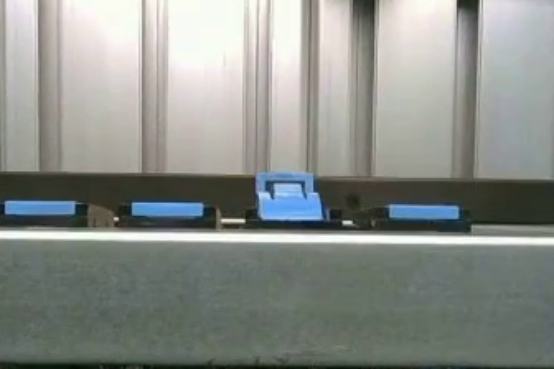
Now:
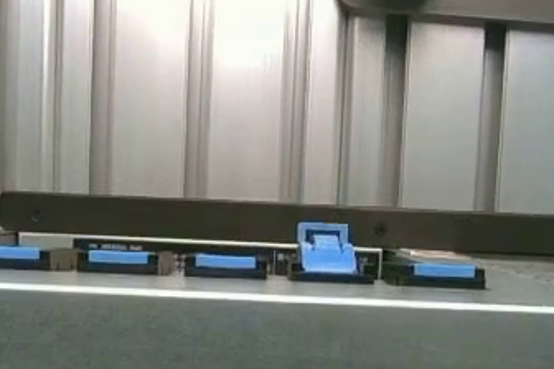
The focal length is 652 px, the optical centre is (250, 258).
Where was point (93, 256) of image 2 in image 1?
[10, 207]
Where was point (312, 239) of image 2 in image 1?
[272, 189]
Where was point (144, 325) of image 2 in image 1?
[60, 276]
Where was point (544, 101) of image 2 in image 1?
[522, 61]
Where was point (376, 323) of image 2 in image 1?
[345, 264]
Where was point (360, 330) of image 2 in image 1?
[325, 273]
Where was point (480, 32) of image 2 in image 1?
out of view
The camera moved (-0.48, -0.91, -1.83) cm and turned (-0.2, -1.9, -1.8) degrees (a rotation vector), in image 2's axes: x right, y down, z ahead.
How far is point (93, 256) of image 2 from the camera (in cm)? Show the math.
In image 1: (10, 207)
Lens distortion: small
With the camera's turn undone = (10, 207) rotated by (0.2, 1.9, 1.8) degrees = (36, 198)
Parallax in y = 198 - 256 = -58 px
Pixels from centre = 198 - 258 = -60 px
Depth = (focal length * move down - pixels from centre * move ahead) / parallax = (652 * (-0.91) - (-60) * (-1.83)) / (-58) = (-593.32 - 109.8) / (-58) = -703.12 / (-58) = 12.1 cm
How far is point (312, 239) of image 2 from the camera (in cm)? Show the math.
In image 1: (272, 189)
Lens distortion: small
With the camera's turn undone = (272, 189) rotated by (0.2, 1.9, 1.8) degrees = (296, 188)
Parallax in y = 188 - 239 = -51 px
Pixels from centre = 188 - 258 = -70 px
Depth = (focal length * move down - pixels from centre * move ahead) / parallax = (652 * (-0.91) - (-70) * (-1.83)) / (-51) = (-593.32 - 128.1) / (-51) = -721.42 / (-51) = 14.1 cm
